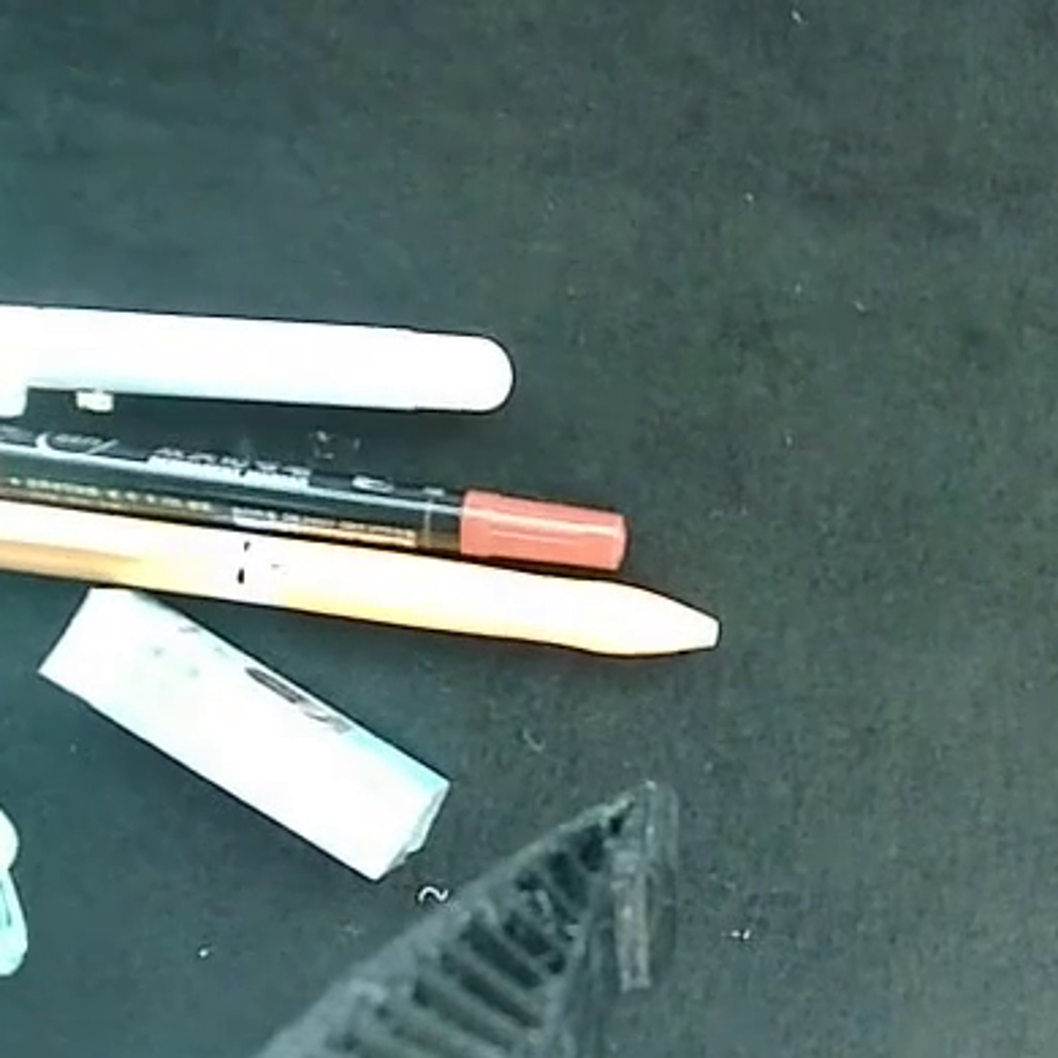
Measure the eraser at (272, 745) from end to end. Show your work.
Actual span ≈ 6.4 cm
Edges: (72, 621), (425, 839)
Span in pixels = √((425 - 72)² + (839 - 621)²) = 415 px
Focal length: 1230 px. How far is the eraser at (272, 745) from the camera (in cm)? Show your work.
Distance = focal length × actual span / span in pixels = 1230 × 6.4 / 415 = 19.0 cm
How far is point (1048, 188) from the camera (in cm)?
21.6
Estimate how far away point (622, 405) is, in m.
0.21
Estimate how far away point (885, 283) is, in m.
0.21
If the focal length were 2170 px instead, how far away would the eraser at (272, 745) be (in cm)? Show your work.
Distance = focal length × actual span / span in pixels = 2170 × 6.4 / 415 = 33.5 cm
